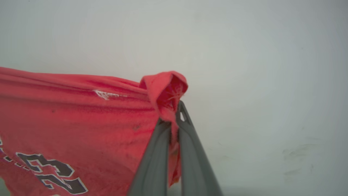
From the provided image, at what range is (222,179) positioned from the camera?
44.1cm

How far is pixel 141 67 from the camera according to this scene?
310 mm

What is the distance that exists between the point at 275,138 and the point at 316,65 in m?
0.203

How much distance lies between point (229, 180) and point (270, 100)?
0.306 metres

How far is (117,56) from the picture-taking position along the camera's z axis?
31.6 centimetres

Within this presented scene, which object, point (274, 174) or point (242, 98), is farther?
point (274, 174)

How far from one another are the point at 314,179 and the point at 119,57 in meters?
0.712

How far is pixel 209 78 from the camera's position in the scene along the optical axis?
12.02 inches

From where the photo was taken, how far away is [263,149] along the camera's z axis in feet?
1.231

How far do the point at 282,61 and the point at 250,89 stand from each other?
8.9cm

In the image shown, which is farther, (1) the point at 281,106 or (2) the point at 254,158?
(2) the point at 254,158

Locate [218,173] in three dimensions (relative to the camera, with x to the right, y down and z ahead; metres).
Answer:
(0.147, 0.253, 0.429)

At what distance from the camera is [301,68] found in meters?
0.280

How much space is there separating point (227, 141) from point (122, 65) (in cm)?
34.6

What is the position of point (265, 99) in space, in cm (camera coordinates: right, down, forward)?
(22.1, 0.9, 31.4)

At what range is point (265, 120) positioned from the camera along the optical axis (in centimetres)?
33.7

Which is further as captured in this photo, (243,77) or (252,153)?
(252,153)

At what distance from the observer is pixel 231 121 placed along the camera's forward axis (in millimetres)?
345

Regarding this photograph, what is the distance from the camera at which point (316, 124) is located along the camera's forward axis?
0.328m

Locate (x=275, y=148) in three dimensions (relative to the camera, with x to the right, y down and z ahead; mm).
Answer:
(295, 152, 370)

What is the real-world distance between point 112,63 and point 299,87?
43.7 cm
